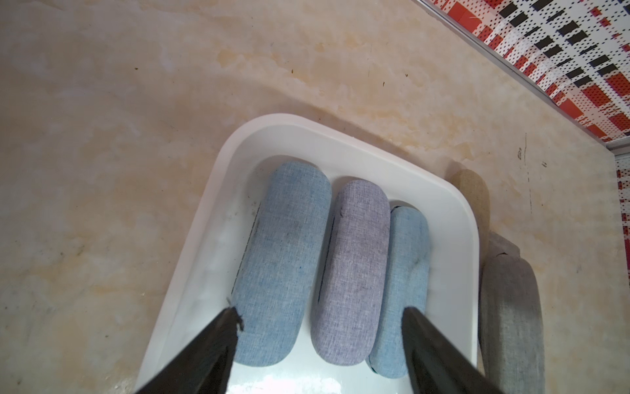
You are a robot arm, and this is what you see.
hmm, the light blue fabric case at <276, 274>... left of my hand or right?
Left.
How much farther forward along the gripper's axis is the light blue fabric case at <276, 274> than the fingertips? [cm]
6.7cm.
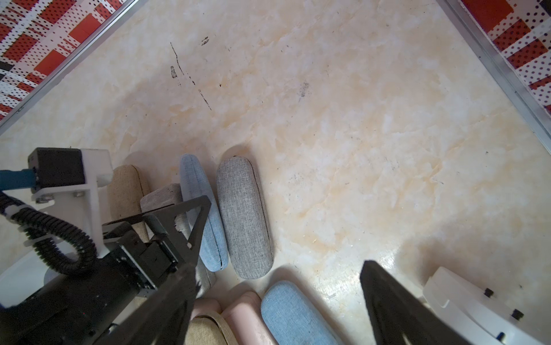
hmm, the pink case at <242, 315>... left of my hand or right?
Left.
How much farther forward along the gripper's axis is the grey rounded fabric case at <242, 207> than the fingertips? [cm]
15.4cm.
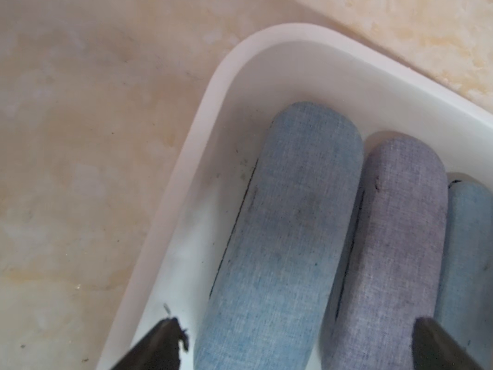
hmm, the light blue fabric case at <253, 344>... left of my hand or right?
Left.
How much farther forward along the gripper's axis is the light blue fabric case at <253, 344> than the fingertips? [cm]
3.6cm.
